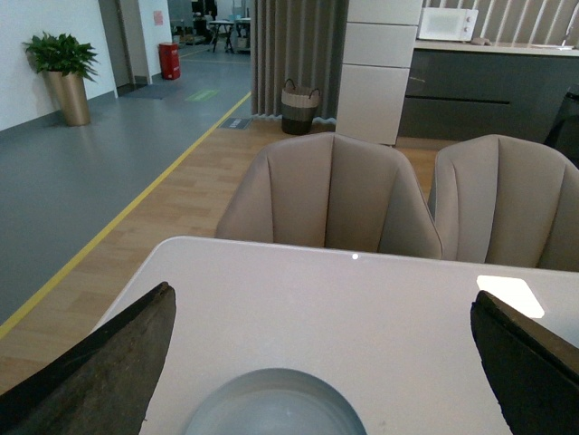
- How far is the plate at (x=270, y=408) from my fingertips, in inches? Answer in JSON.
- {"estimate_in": 15.2}
